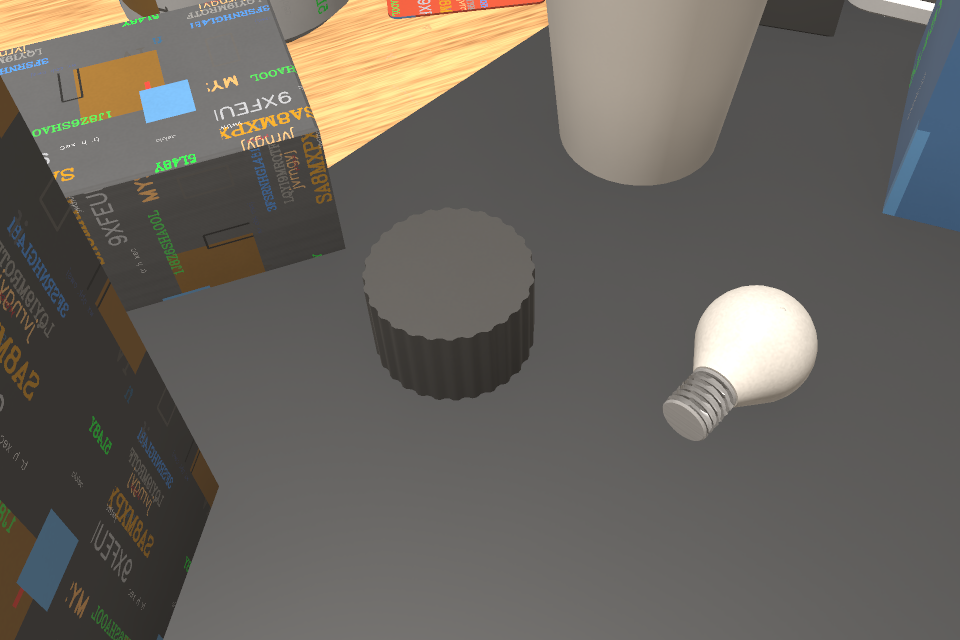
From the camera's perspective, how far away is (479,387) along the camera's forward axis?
236 millimetres

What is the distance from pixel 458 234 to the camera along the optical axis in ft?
0.776

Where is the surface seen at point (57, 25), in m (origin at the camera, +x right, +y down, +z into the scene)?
(-0.145, -0.101, 0.338)

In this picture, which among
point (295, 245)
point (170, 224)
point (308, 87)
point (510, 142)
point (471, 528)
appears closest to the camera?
point (471, 528)

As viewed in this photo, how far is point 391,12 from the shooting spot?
13.16 inches

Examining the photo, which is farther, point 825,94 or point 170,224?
point 825,94

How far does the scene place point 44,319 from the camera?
0.148 m

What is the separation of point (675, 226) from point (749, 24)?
0.184ft

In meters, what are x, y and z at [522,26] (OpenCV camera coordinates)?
(0.014, -0.098, 0.328)

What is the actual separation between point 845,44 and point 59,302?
0.255 metres

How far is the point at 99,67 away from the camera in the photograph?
0.818 ft

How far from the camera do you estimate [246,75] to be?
245 mm

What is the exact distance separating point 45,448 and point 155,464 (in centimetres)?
4.0

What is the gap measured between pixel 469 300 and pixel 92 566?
96 mm

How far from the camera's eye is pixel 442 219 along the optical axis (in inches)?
9.43

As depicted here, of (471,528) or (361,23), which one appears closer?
(471,528)

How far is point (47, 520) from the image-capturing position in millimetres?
155
